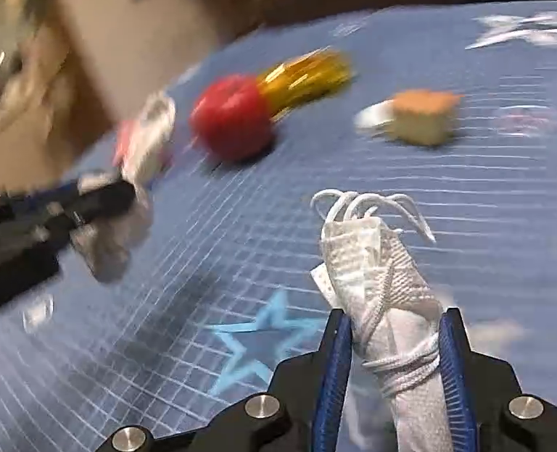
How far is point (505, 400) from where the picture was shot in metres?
0.07

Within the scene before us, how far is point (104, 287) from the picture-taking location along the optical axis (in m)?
0.34

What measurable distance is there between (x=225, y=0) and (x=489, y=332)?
6.905 ft

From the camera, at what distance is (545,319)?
6.76 inches

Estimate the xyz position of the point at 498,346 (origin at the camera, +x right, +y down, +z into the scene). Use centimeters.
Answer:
(9.4, 5.5, 17.4)

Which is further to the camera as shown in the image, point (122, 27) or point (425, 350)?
point (122, 27)

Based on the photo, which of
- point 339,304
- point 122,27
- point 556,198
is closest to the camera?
point 339,304

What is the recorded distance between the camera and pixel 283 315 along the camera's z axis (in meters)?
0.25

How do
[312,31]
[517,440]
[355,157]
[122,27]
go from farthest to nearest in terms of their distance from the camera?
[122,27]
[312,31]
[355,157]
[517,440]

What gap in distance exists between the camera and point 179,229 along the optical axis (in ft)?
1.20

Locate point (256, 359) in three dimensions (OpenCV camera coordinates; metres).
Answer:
(-0.014, 0.070, 0.229)

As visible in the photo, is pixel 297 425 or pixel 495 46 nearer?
pixel 297 425

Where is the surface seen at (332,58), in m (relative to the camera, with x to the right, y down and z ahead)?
(0.051, -0.174, 0.440)

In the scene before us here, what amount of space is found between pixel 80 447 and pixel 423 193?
0.892ft

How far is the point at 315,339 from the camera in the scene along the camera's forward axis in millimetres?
223

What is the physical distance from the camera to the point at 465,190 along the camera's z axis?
10.32 inches

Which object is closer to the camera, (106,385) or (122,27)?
(106,385)

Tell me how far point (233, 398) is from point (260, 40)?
27.82 inches

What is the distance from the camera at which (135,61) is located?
1.71 metres

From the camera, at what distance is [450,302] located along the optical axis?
0.20 meters

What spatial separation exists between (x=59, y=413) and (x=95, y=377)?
3.8 cm

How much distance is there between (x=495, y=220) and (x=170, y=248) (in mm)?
240

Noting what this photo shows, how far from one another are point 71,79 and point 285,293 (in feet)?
5.38
